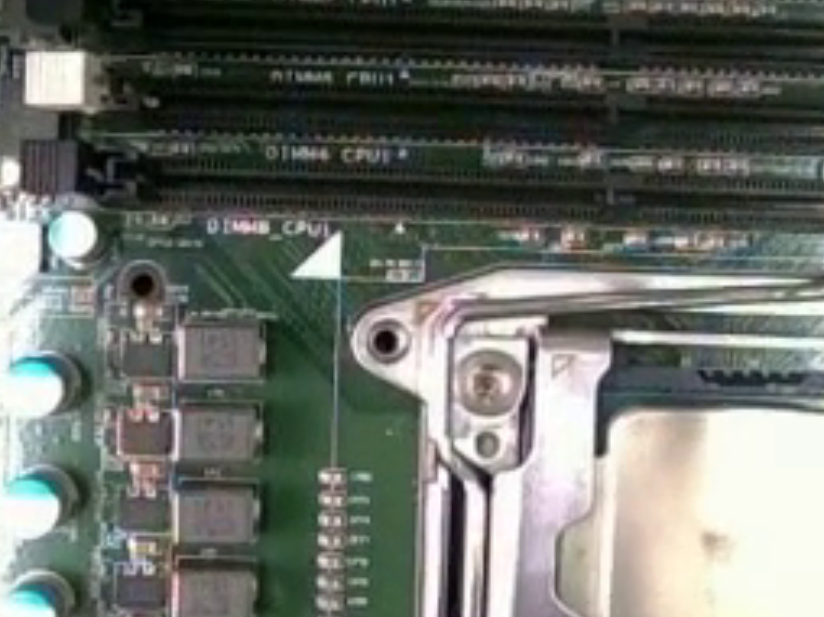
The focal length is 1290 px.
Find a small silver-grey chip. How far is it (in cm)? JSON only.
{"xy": [212, 514], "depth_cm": 16.3}
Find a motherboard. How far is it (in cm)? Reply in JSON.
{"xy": [715, 342], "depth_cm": 16.5}
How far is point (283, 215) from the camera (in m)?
0.168
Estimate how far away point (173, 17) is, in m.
0.166
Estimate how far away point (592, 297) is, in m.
0.166
